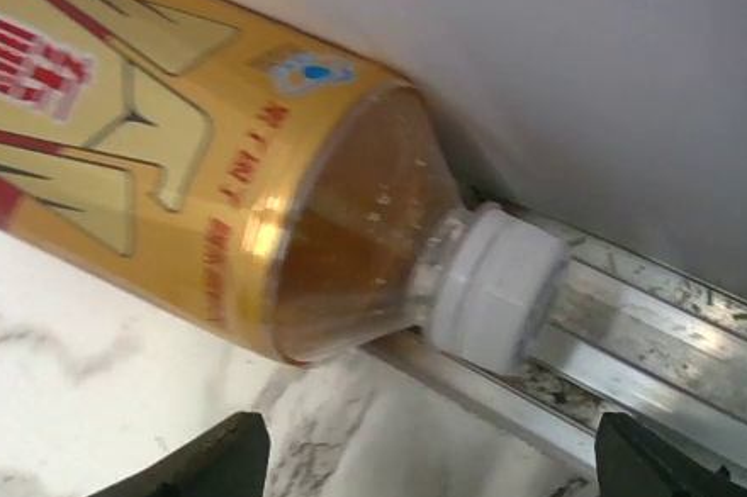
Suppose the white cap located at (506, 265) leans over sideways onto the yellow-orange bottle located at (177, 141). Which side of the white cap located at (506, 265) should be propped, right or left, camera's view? left
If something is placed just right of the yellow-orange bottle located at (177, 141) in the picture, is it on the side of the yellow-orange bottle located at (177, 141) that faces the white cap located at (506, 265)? yes
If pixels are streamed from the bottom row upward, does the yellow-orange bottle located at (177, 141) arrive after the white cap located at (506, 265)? yes
